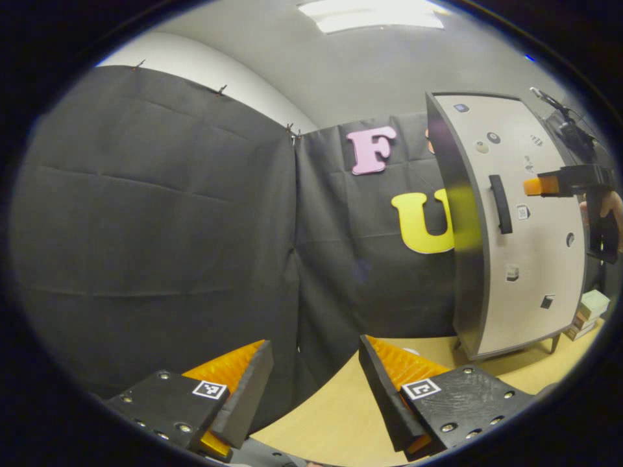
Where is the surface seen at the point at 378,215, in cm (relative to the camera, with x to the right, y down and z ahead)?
(33.5, -10.6, 100.3)

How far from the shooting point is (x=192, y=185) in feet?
2.295

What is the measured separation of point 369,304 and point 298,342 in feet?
1.686

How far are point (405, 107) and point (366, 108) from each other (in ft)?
1.789

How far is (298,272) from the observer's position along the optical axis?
1.134m

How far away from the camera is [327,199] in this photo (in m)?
1.138

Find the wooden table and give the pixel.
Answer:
(350, 415)

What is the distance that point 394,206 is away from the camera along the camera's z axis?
971 mm

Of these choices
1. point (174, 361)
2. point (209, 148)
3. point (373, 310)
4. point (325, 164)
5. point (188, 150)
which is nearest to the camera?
point (174, 361)

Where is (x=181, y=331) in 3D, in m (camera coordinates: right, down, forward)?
(-0.452, 0.383, 0.538)

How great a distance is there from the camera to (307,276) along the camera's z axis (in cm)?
110.8

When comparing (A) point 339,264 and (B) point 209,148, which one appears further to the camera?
(A) point 339,264

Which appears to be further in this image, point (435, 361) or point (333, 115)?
point (333, 115)

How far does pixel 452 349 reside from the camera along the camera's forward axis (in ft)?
1.905

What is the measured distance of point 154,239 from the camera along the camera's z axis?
54.5 centimetres

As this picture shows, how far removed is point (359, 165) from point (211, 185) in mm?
792

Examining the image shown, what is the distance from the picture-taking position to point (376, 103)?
7.146 ft

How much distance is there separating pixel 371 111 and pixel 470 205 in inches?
107.88
